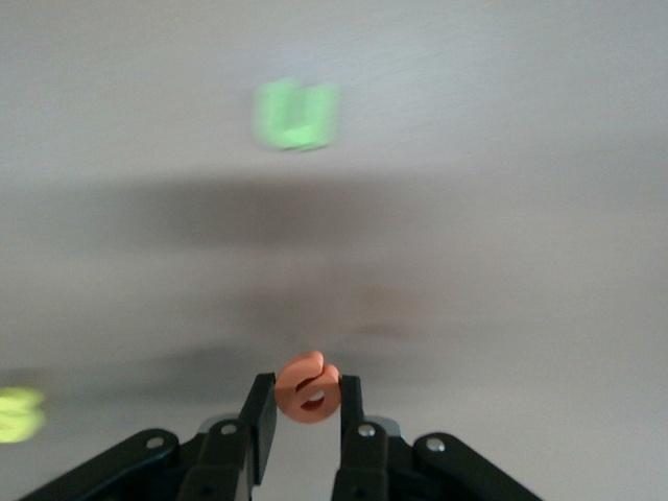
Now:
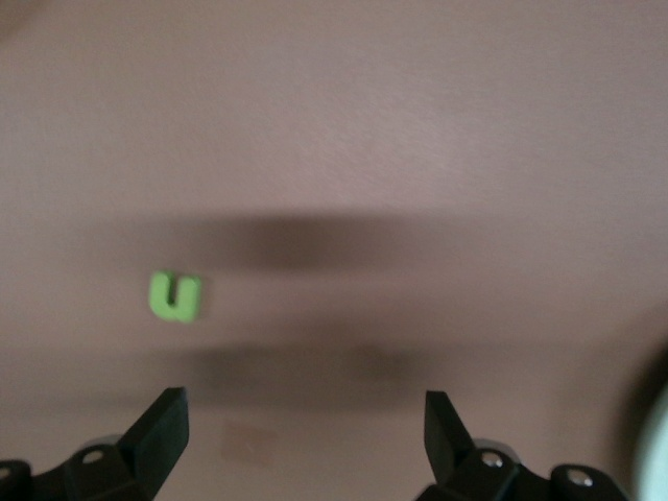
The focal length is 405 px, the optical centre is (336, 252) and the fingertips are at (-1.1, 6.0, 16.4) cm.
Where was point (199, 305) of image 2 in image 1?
[332, 121]
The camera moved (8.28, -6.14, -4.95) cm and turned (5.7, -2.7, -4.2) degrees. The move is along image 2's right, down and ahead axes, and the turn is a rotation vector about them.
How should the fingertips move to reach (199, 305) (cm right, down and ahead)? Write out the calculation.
Same point in image 1: (332, 121)
Lens distortion: small
Without the rotation = (332, 121) rotated by (-5.7, 2.7, 4.2) degrees = (359, 165)
Parallax in x = 359 − 199 = 160 px
Pixels from centre = 359 − 336 = 23 px
Depth = (focal length × move right − pixels from centre × move ahead) / parallax = (405 × 8.28 − 23 × (-4.95)) / 160 = (3353.4 − (-113.85)) / 160 = 3467.25 / 160 = 21.7 cm
Right of the camera = (x − centre x) × depth / focal length = (199 − 336) × 21.7 / 405 = -7.3 cm
Down from the camera = (y − centre y) × depth / focal length = (305 − 252) × 21.7 / 405 = 2.8 cm
From the fingertips = (right, down, depth) − fingertips = (-7.3, 2.8, 21.7) − (-1.1, 6.0, 16.4) = (-6.2, -3.2, 5.3) cm
If I closed now, would that point be between the fingertips? no
